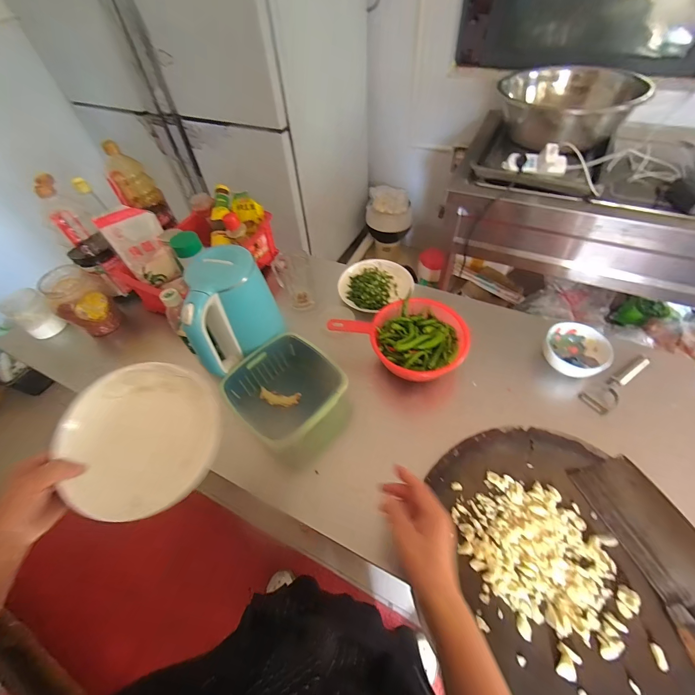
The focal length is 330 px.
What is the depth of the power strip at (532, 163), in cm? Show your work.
Endpoints: (502, 162), (567, 166)
True size ≈ 20.3 cm
Size in pixels = √((567 - 502)² + (166 - 162)²) = 65 px
Depth = focal length × true size / size in pixels = 330 × 20.3 / 65 = 103.1 cm
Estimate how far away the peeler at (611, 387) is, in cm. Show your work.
Endpoints: (584, 403), (650, 361)
True size ≈ 15.1 cm
Size in pixels = √((650 - 584)² + (403 - 361)²) = 78 px
Depth = focal length × true size / size in pixels = 330 × 15.1 / 78 = 63.9 cm
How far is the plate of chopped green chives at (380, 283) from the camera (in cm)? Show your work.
Endpoints: (337, 286), (415, 286)
True size ≈ 19.7 cm
Size in pixels = 415 - 337 = 78 px
Depth = focal length × true size / size in pixels = 330 × 19.7 / 78 = 83.3 cm
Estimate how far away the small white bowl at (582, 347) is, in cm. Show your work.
Endpoints: (542, 350), (613, 350)
True size ≈ 14.1 cm
Size in pixels = 613 - 542 = 71 px
Depth = focal length × true size / size in pixels = 330 × 14.1 / 71 = 65.5 cm
